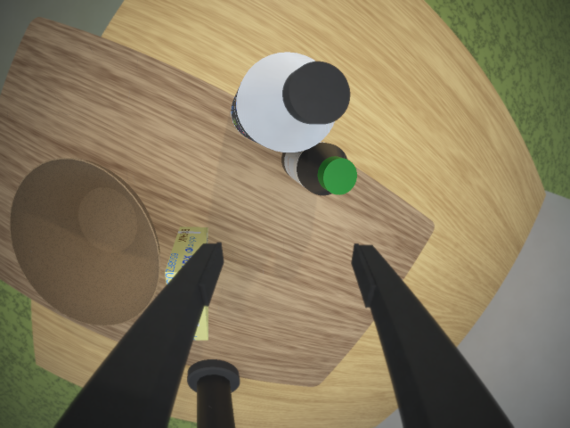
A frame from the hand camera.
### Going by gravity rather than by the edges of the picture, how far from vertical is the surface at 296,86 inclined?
90 deg.

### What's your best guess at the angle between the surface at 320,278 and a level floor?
0 deg.

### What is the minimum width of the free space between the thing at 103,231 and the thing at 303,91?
0.102 m.

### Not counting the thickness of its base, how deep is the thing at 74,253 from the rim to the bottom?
0.086 m.

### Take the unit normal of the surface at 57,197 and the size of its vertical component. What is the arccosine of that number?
58 deg.

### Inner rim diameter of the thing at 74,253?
0.173 m.

